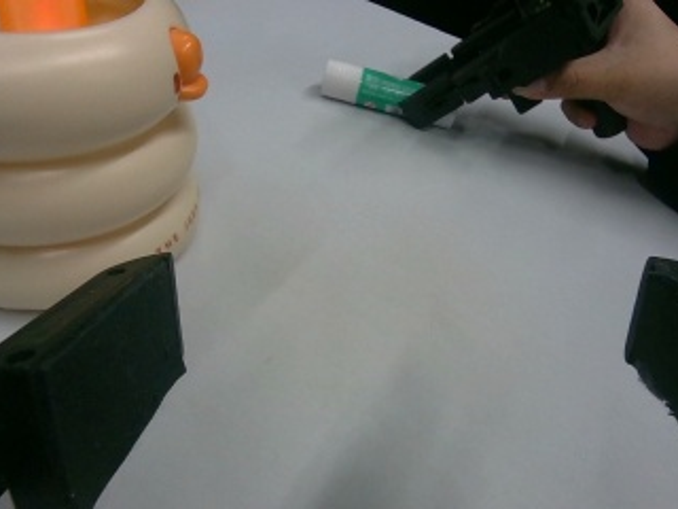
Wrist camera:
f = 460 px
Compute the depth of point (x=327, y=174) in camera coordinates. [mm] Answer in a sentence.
From the viewpoint of this photo, point (x=327, y=174) is 268 mm away.
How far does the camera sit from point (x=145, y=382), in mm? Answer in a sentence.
Looking through the camera, point (x=145, y=382) is about 79 mm away.
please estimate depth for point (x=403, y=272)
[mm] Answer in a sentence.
The camera is separated from point (x=403, y=272) by 224 mm.
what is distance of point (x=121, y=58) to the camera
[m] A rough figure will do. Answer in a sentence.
Point (x=121, y=58) is at a depth of 0.13 m.
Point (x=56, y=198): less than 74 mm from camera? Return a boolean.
false
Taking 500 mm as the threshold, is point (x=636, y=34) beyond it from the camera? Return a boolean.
false
